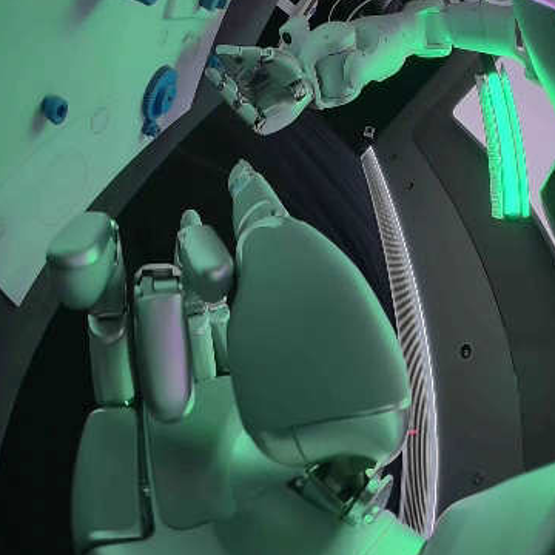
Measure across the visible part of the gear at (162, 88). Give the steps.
Actual size ≈ 5.9 cm
Edges: (147, 119), (172, 70)
Apparent size = √((172 - 147)² + (119 - 70)²) = 55 px
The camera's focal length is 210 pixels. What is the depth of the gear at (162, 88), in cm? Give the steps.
Depth = focal length · actual size / apparent size = 210 · 5.9 / 55 = 22.5 cm
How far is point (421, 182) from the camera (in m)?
1.616
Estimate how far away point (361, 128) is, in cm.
267.6
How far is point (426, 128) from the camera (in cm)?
171.7
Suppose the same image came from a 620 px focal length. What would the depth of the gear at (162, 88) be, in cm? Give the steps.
Depth = focal length · actual size / apparent size = 620 · 5.9 / 55 = 66.5 cm
